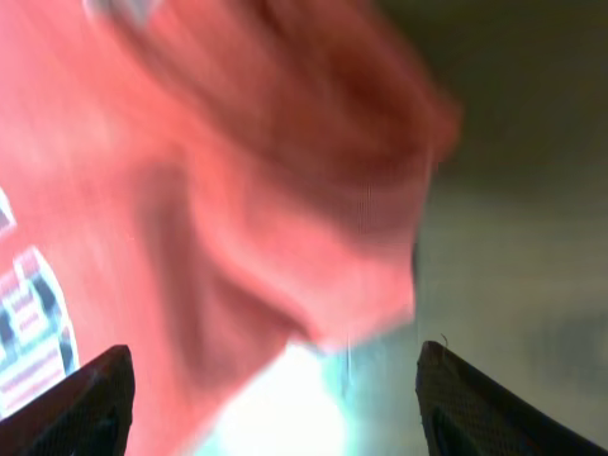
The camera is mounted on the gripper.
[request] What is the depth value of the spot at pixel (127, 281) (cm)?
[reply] Around 17.6 centimetres.
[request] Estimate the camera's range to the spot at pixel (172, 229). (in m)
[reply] Around 0.172 metres.
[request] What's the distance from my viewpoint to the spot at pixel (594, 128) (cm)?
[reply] Around 15.5 centimetres.
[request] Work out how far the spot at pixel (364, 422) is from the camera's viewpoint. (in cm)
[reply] Around 18.6 centimetres.
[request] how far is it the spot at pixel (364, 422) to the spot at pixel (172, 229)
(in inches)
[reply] Around 4.7 inches.
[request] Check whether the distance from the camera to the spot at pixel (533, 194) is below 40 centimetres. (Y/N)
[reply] Y.
